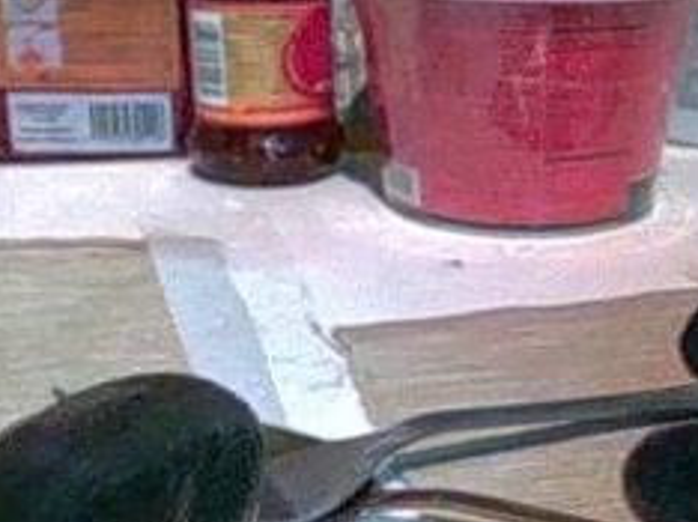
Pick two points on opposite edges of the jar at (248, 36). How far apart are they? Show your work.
Actual size ≈ 5.1 cm
Edges: (188, 39), (328, 34)
Size in the image = √((328 - 188)² + (39 - 34)²) = 140 px
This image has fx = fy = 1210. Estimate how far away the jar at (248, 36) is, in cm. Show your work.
Distance from the camera = focal length × actual size / size in the image = 1210 × 5.1 / 140 = 44.1 cm
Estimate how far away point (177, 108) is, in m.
0.48
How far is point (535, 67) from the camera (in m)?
0.39
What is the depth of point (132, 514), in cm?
7.8
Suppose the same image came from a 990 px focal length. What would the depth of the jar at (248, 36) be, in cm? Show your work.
Distance from the camera = focal length × actual size / size in the image = 990 × 5.1 / 140 = 36.1 cm
